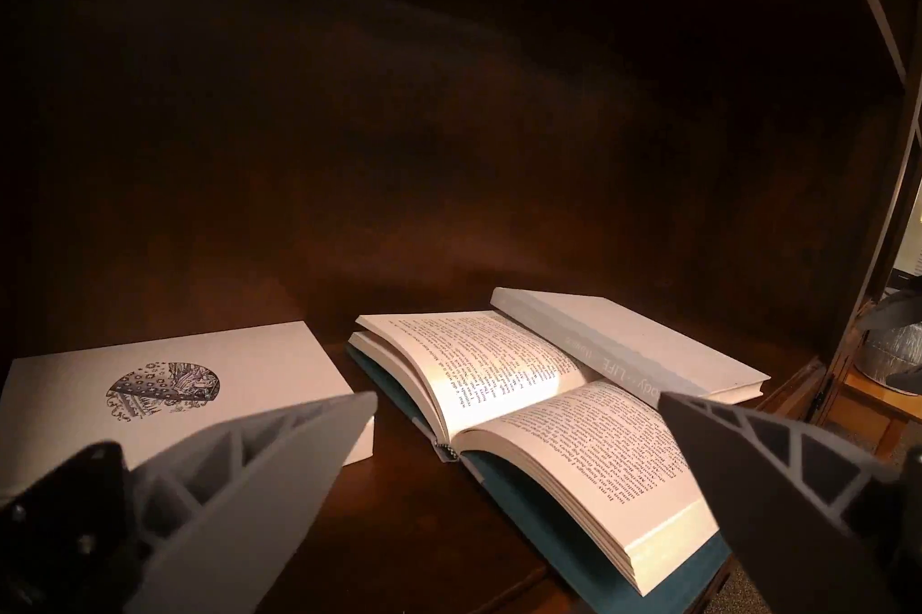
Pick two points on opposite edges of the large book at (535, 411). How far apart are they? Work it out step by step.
Actual size ≈ 28.1 cm
Endpoints: (405, 314), (707, 540)
Size in the image = sqrt((707 - 405)^2 + (540 - 314)^2) = 377 px
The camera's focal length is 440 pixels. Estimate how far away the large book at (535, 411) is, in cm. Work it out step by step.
Distance from the camera = focal length * actual size / size in the image = 440 * 28.1 / 377 = 32.8 cm
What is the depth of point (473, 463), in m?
0.280
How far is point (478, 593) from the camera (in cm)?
21.0
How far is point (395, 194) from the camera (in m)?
0.403
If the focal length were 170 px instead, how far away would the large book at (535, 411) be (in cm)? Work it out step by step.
Distance from the camera = focal length * actual size / size in the image = 170 * 28.1 / 377 = 12.7 cm
